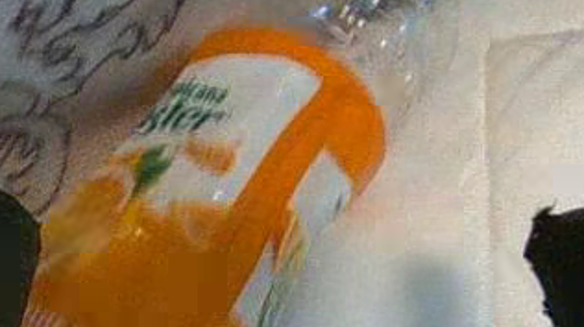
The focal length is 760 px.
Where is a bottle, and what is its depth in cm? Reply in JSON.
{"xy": [176, 248], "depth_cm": 14.8}
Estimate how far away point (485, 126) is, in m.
0.20
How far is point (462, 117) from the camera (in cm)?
19.7
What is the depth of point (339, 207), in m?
0.18
